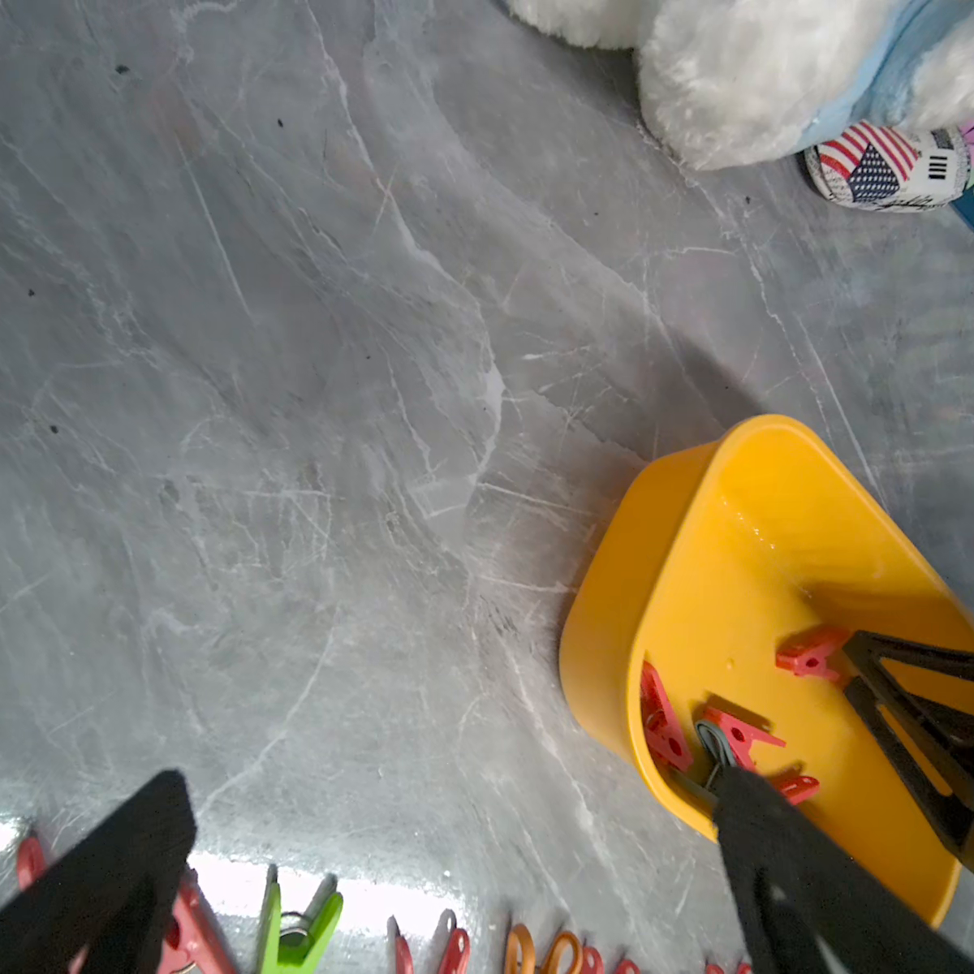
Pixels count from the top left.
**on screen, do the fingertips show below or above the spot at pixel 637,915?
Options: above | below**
above

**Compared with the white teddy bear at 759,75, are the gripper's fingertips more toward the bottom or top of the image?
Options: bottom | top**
bottom

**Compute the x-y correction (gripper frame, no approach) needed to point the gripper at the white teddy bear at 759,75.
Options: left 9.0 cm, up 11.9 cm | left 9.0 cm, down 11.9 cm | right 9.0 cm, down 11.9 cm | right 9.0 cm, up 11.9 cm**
right 9.0 cm, up 11.9 cm

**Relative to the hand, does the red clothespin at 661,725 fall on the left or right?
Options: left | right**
right

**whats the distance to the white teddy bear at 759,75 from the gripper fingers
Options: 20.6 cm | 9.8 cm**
20.6 cm

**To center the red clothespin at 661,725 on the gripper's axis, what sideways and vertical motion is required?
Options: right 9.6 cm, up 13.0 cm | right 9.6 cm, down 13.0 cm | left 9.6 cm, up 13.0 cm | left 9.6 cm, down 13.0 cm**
right 9.6 cm, down 13.0 cm

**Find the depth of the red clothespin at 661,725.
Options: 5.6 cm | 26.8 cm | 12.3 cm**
26.8 cm

